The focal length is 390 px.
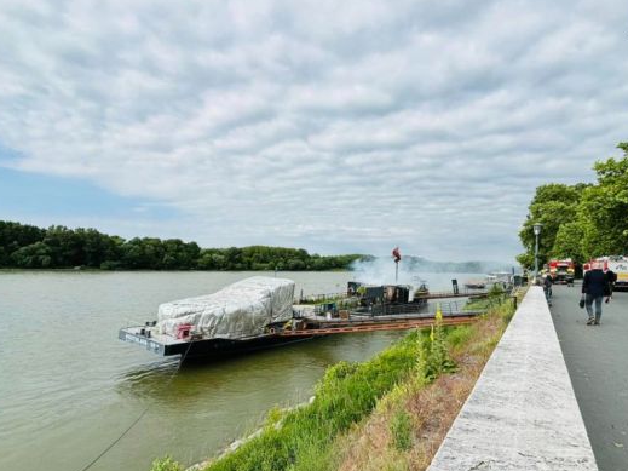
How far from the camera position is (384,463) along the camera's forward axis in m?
2.87

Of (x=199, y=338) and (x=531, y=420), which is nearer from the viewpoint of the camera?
(x=531, y=420)

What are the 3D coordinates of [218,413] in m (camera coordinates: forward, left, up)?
(11.93, 2.89, -5.44)

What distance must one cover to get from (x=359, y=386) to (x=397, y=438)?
4797 mm

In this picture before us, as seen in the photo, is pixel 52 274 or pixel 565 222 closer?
pixel 565 222

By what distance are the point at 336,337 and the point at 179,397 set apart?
13576 mm

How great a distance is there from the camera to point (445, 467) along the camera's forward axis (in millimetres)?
2312

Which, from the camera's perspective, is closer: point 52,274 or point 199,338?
point 199,338

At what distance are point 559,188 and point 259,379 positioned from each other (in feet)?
198

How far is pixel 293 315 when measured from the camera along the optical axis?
77.4 feet

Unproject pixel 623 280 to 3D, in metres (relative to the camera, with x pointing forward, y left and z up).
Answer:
(25.50, -21.35, -3.11)

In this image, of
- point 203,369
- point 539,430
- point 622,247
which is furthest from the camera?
point 622,247

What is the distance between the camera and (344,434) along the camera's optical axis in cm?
558

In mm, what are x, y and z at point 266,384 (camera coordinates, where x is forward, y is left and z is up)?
(15100, 1798, -5797)

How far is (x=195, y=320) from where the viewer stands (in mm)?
17740

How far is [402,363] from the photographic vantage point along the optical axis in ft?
31.3

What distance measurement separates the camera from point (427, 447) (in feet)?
10.5

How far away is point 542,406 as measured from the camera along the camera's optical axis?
3.27 m

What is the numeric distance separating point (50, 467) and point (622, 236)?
82.4 ft

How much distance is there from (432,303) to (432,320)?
20.0 meters

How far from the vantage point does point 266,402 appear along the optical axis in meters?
12.9

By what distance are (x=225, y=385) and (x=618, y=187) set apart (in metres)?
19.6

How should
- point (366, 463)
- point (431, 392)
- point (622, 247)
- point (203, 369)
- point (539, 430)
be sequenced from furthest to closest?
point (622, 247)
point (203, 369)
point (431, 392)
point (366, 463)
point (539, 430)
